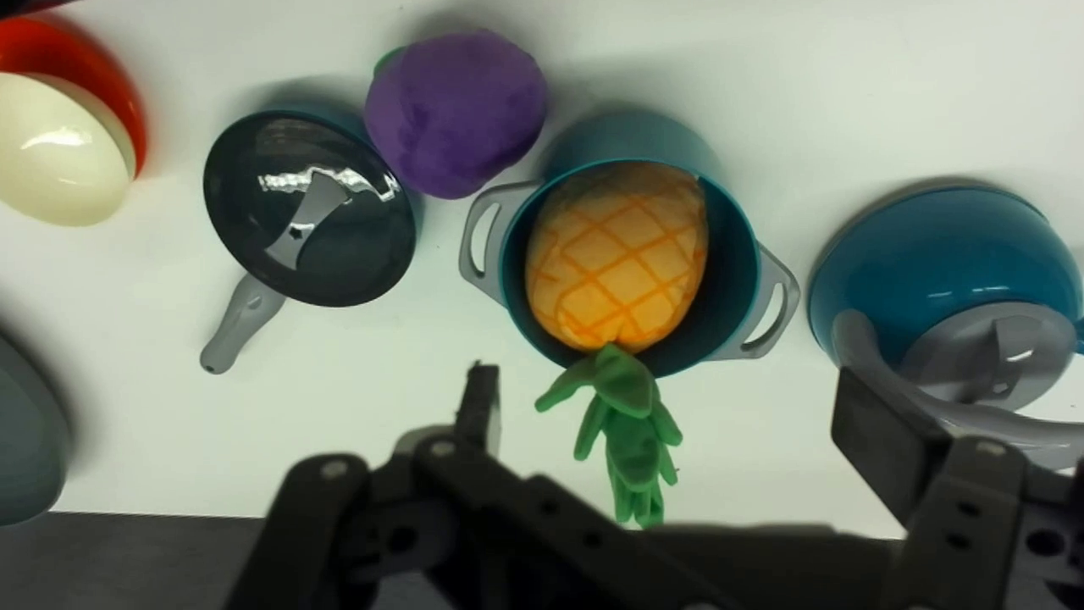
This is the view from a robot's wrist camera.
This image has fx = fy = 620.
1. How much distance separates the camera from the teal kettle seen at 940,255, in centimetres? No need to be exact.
The camera is 29 centimetres from the teal kettle seen at 940,255.
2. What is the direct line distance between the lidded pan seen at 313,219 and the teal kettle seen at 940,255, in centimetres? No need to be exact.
Around 30 centimetres.
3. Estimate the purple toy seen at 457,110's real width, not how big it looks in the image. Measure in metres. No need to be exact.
Around 0.08 metres across.
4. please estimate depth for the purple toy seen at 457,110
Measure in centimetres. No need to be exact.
About 26 centimetres from the camera.
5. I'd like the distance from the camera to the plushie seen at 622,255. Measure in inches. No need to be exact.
The plushie seen at 622,255 sits about 10 inches away.
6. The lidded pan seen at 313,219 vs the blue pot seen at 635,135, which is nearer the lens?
Should be the blue pot.
